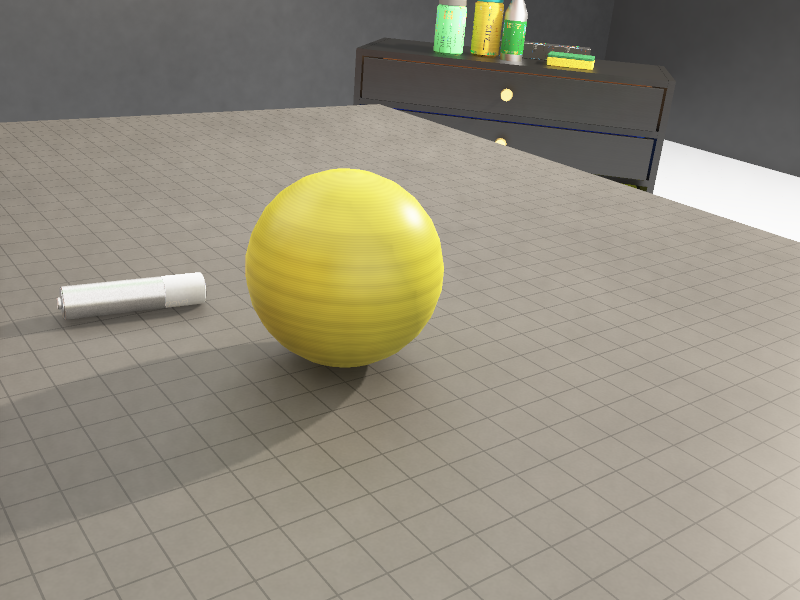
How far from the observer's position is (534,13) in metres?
4.083

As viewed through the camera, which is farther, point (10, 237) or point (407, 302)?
point (10, 237)

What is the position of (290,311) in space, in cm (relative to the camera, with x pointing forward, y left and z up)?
(21.5, 2.9, -0.3)

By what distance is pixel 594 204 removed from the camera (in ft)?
1.405

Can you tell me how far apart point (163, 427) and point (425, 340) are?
0.091 metres

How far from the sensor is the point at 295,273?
0.695 ft

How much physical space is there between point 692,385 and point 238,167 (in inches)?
10.91

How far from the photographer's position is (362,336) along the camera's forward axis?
0.713ft

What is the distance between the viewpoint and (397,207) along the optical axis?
8.64 inches

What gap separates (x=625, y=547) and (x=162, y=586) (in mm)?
96

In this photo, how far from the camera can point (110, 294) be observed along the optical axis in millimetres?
257

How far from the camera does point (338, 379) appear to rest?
23.5 centimetres

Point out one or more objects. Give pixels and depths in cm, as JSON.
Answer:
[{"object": "battery", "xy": [131, 295], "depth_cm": 26.0}]

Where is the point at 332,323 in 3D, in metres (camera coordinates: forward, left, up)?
(0.214, 0.018, -0.006)

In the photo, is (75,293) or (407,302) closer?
(407,302)

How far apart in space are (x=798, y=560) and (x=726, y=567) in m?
0.018

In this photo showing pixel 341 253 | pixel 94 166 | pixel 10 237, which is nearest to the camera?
pixel 341 253

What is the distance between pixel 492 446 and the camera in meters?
0.210
